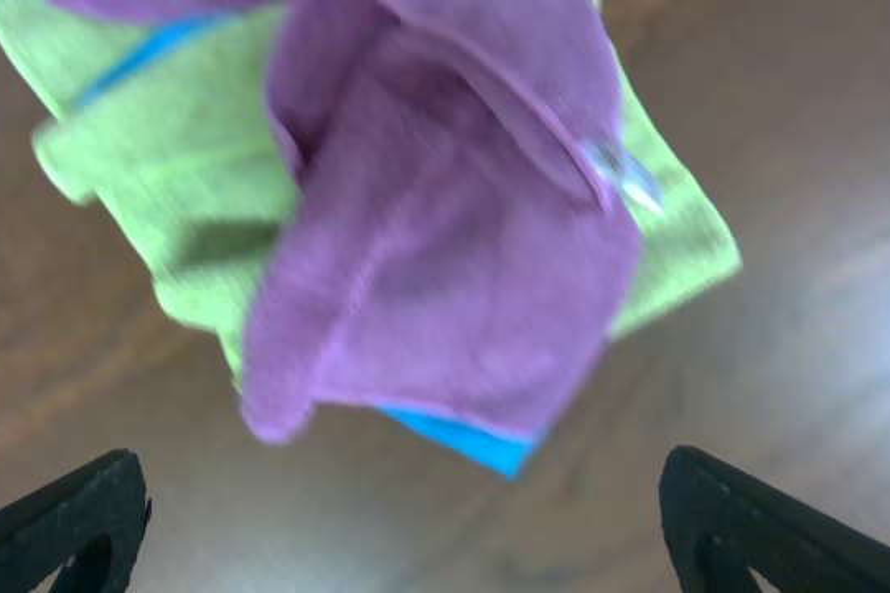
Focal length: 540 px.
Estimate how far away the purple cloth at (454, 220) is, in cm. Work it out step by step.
Physical size ≈ 15.5 cm
Opposite edges: (294, 220), (632, 220)
Apparent size = 632 − 294 = 338 px
Distance from the camera = focal length × physical size ÷ apparent size = 540 × 15.5 ÷ 338 = 24.8 cm
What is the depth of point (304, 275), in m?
0.233
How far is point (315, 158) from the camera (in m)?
0.232
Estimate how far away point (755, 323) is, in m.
0.296
